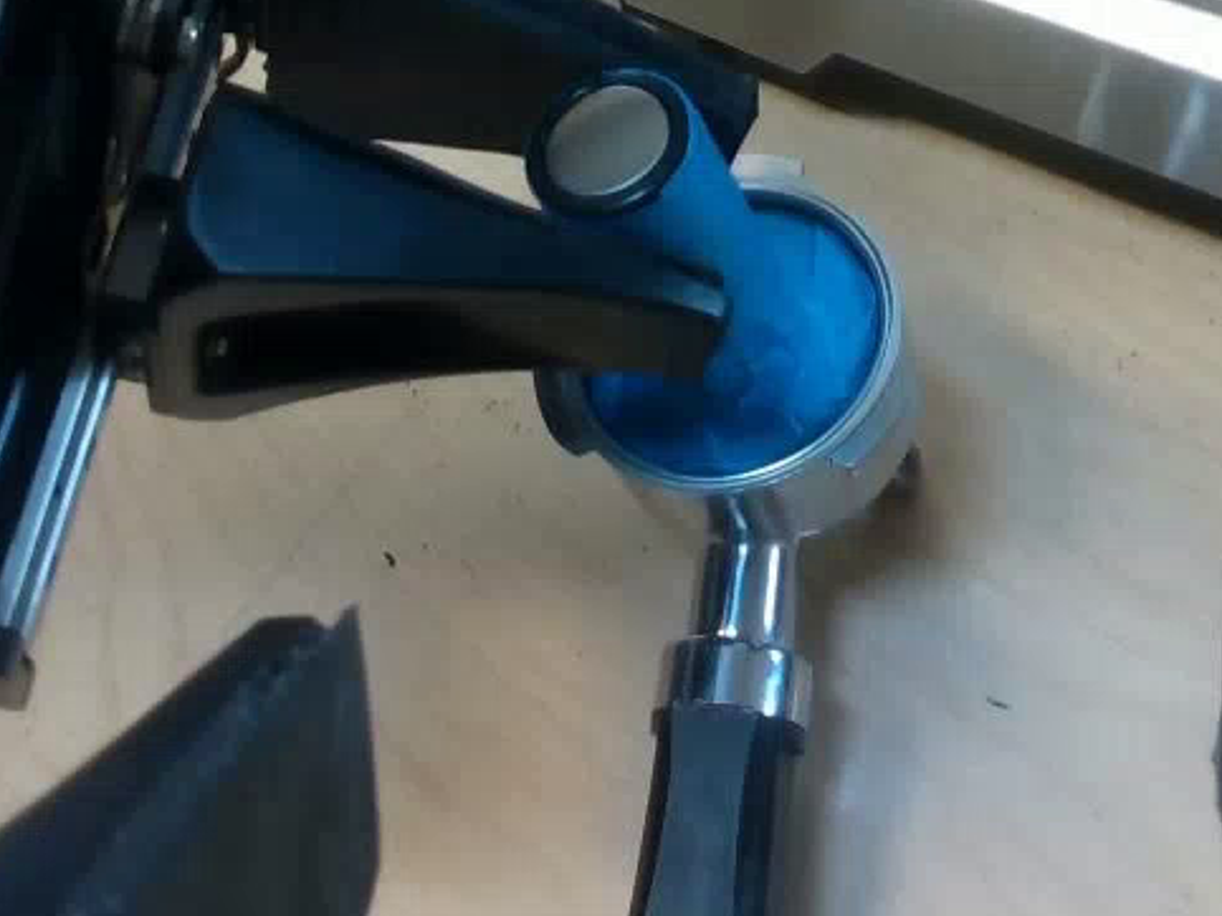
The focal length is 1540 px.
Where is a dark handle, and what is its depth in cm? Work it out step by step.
Pixel: (719, 798)
Edge pixels: (649, 810), (780, 827)
Size in pixels = sqrt((780 - 649)^2 + (827 - 810)^2) = 132 px
True size: about 2.0 cm
Depth = focal length * true size / size in pixels = 1540 * 2.0 / 132 = 23.3 cm
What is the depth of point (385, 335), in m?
0.205
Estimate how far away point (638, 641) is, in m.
0.300
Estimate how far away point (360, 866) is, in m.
0.107
